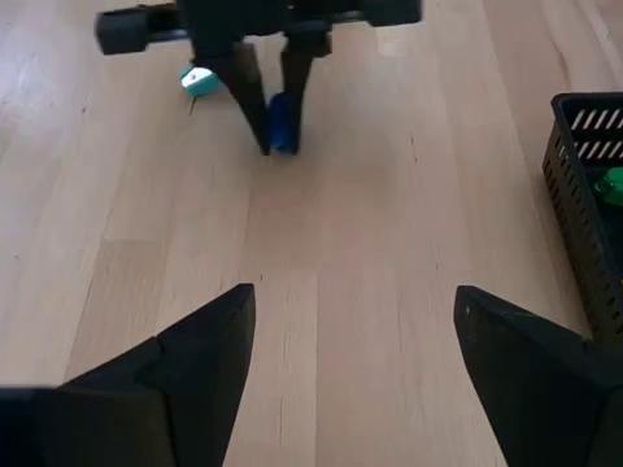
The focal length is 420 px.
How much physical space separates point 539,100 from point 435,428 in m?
0.24

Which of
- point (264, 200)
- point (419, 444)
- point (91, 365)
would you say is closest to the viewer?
point (419, 444)

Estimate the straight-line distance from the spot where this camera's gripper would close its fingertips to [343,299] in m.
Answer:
0.14

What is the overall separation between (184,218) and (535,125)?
0.835 feet

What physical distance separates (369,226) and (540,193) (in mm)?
115

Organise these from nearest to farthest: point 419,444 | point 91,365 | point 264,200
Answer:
point 419,444, point 91,365, point 264,200

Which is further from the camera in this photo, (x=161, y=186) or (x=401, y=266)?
(x=161, y=186)

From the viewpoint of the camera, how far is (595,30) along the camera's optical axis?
13.29 inches

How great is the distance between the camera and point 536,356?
72mm

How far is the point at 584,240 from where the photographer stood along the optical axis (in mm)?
217

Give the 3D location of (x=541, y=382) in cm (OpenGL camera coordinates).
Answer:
(4.0, -2.5, -7.1)

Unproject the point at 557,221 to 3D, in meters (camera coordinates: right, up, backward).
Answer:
(0.156, 0.008, -0.262)

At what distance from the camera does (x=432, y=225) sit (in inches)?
10.49

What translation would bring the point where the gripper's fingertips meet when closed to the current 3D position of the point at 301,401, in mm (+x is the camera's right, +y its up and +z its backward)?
(-18, -71, -114)

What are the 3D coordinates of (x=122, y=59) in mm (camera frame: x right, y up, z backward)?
(-161, 149, -360)

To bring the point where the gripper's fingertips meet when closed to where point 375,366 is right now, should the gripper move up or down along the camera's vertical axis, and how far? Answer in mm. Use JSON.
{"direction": "down", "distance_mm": 54}

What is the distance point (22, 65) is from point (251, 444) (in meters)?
0.37

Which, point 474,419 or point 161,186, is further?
point 161,186

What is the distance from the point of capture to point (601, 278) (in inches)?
7.91

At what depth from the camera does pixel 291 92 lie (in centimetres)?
27.2

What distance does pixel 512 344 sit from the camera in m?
0.08

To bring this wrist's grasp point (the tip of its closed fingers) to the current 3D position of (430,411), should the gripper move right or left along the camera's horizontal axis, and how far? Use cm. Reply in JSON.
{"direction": "right", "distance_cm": 4.9}

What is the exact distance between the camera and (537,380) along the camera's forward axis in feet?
0.23

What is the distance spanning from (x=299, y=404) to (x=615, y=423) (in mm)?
185

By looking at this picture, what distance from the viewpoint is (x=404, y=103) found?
1.035 feet

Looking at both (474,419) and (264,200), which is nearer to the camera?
(474,419)

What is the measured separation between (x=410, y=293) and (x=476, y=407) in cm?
6.9
